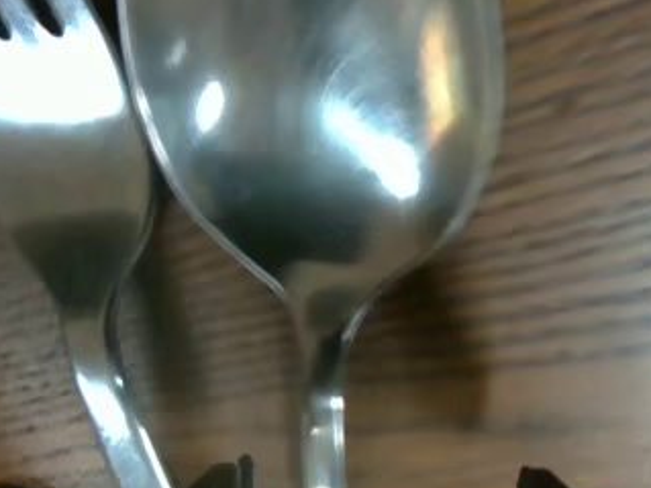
the point at (x=392, y=84) distance from viewpoint: 0.078 m.
the point at (x=629, y=233) depth (from camera): 0.090 m.
Distance (the point at (x=639, y=244), the point at (x=260, y=466)): 0.074 m.
